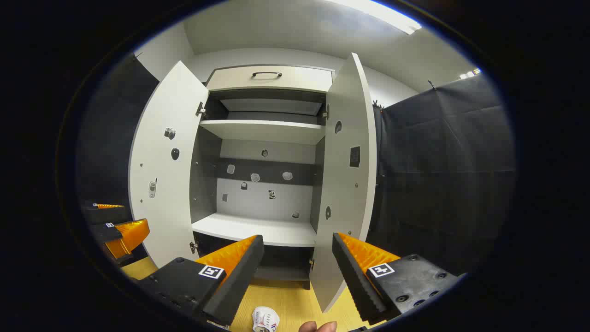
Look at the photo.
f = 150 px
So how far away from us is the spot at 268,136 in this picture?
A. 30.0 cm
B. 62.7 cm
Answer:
B
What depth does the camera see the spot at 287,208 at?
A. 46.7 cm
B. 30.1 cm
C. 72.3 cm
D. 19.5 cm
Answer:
C
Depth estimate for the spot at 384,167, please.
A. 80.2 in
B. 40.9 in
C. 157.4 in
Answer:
B
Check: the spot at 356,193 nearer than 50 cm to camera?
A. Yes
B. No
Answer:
A
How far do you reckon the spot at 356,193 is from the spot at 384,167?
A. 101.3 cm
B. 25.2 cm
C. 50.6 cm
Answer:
A
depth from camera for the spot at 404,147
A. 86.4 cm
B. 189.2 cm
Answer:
A
